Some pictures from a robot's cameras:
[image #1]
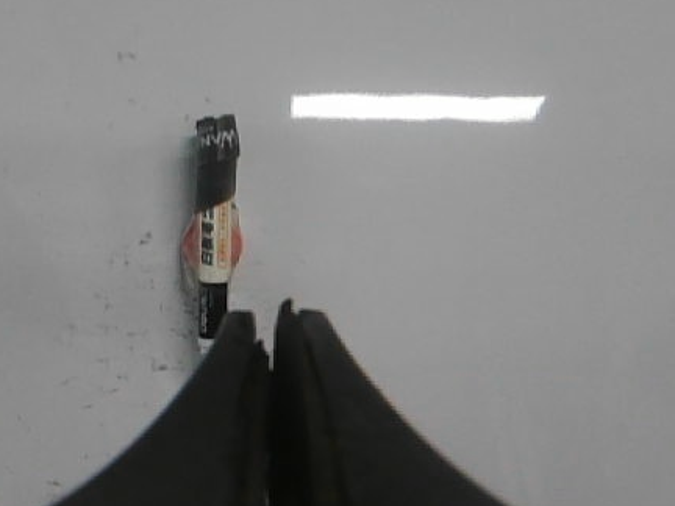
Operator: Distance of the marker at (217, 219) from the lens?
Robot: around 35.3 cm
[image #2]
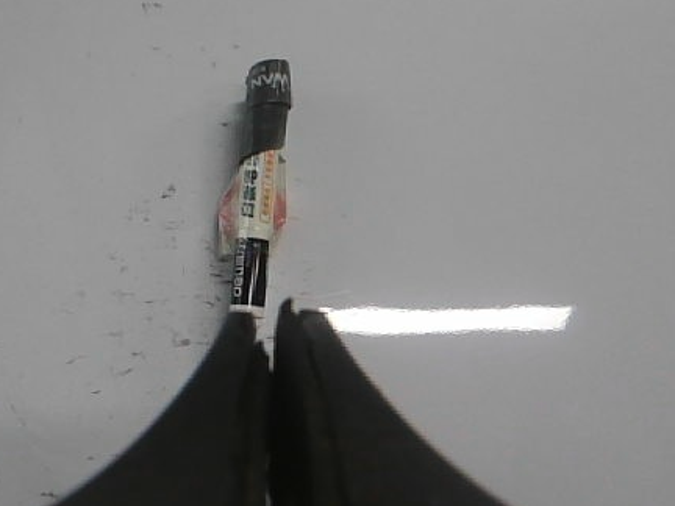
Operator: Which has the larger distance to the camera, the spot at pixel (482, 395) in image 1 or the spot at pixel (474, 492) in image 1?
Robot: the spot at pixel (482, 395) in image 1
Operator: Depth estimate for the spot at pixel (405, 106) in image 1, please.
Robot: around 38.4 cm
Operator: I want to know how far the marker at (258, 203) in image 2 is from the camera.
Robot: around 31.6 cm
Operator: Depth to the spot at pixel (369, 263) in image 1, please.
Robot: around 39.5 cm
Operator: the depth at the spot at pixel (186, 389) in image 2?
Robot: around 9.7 cm
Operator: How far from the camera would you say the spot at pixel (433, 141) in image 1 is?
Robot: around 38.8 cm
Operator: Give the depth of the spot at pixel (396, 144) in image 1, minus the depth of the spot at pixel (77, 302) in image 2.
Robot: 5.6 cm
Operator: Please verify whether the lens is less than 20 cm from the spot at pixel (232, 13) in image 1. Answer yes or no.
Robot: no
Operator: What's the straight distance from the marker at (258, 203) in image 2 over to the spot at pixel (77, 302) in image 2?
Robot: around 9.2 cm
